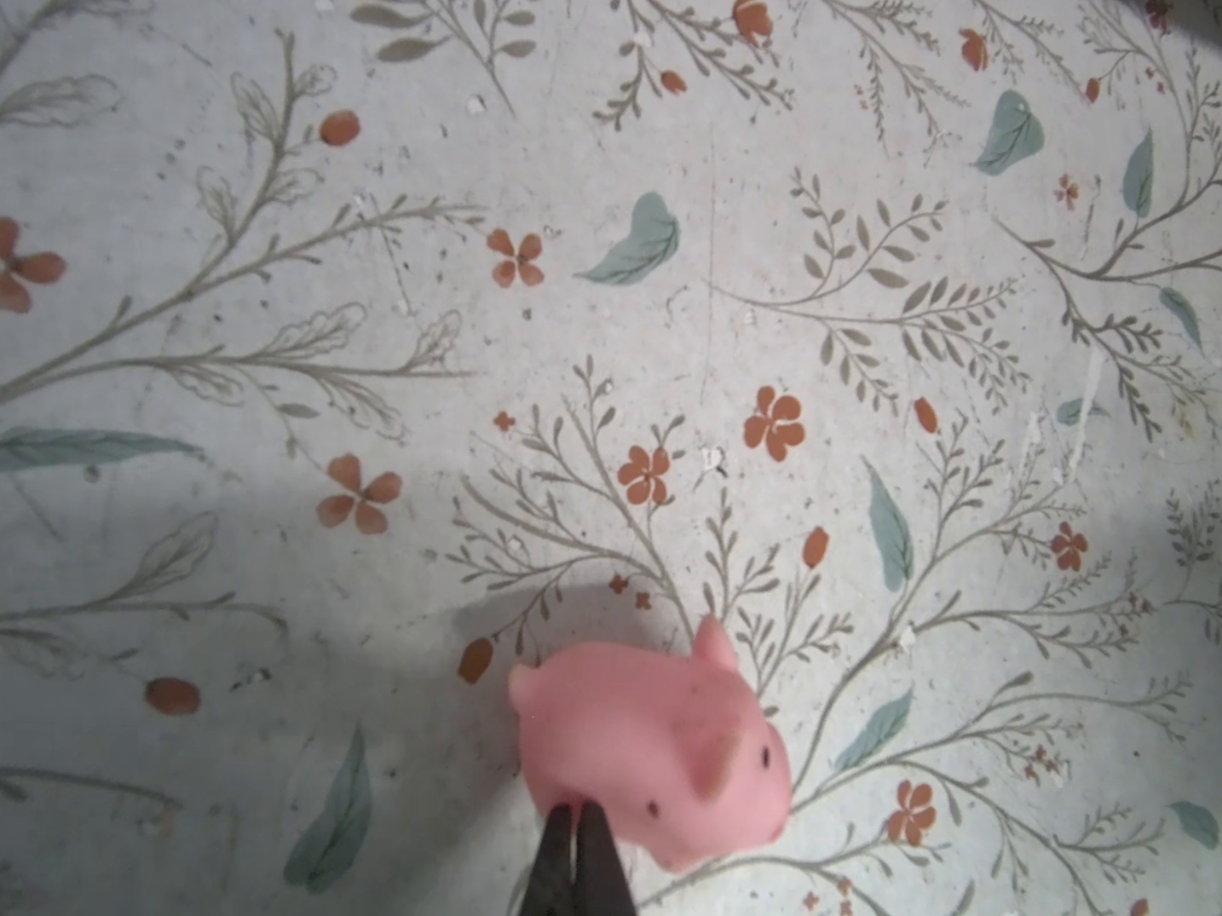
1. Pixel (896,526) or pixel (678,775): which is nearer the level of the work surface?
Pixel (896,526).
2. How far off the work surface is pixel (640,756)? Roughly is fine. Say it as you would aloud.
One inch.
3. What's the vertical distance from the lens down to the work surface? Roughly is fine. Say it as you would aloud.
Four inches.
